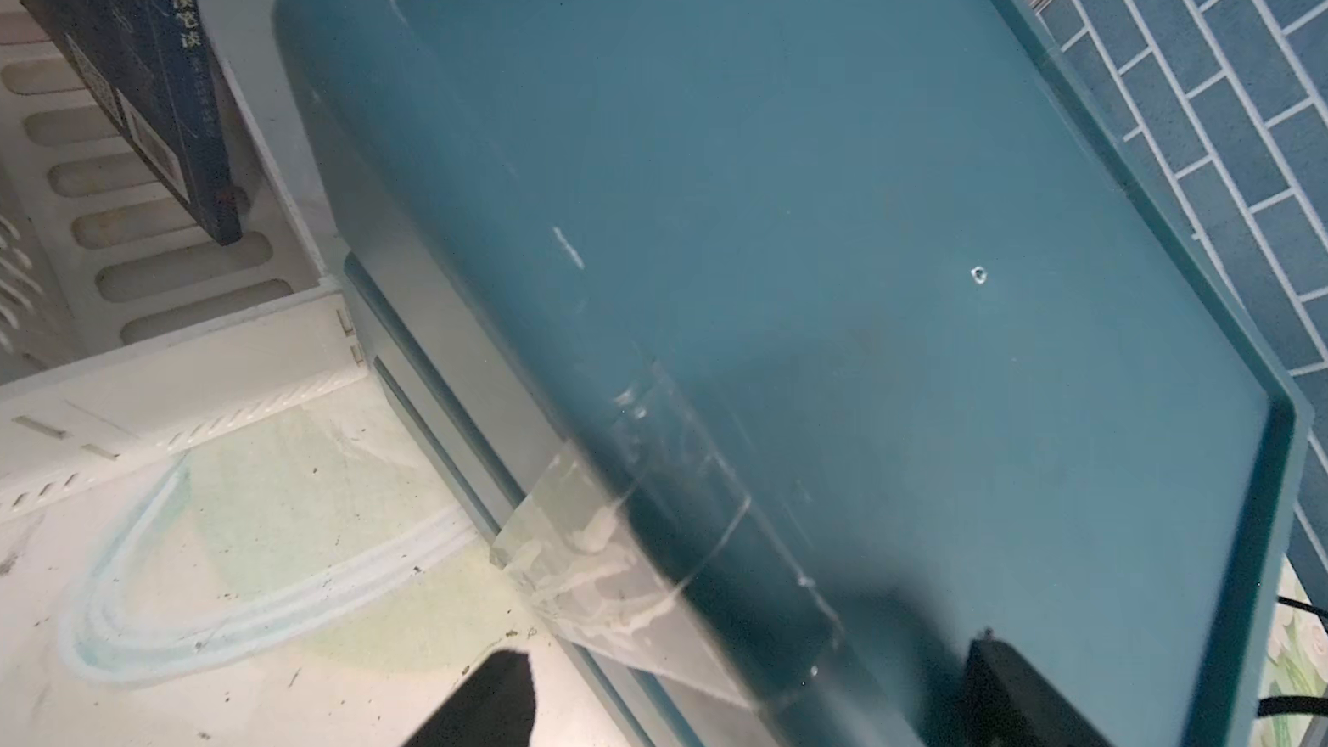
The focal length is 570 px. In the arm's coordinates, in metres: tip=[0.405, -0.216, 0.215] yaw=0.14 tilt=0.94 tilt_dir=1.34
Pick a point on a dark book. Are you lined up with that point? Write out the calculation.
Dark book: pixel (81, 7)
Where the gripper would land if it went straight down: (749, 642)
Gap right in the image: about -0.187 m
Gap up in the image: about 0.177 m
Image right, in the arm's axes = (cos(yaw), sin(yaw)) = (cos(0.14), sin(0.14)) = (0.990, 0.140)
Image up, in the arm's axes = (-sin(yaw), cos(yaw)) = (-0.140, 0.990)
Move = gap right * image right + gap up * image up = -0.187 * (0.990, 0.140) + 0.177 * (-0.140, 0.990) = (-0.210, 0.149) m
New position = tip + move = (0.405, -0.216) + (-0.210, 0.149) = (0.195, -0.067) m
Distance to move = sqrt((-0.210)^2 + 0.149^2) = 0.257 m
Lined up (within 0.02 m)? 0.257 >= 0.02, so no
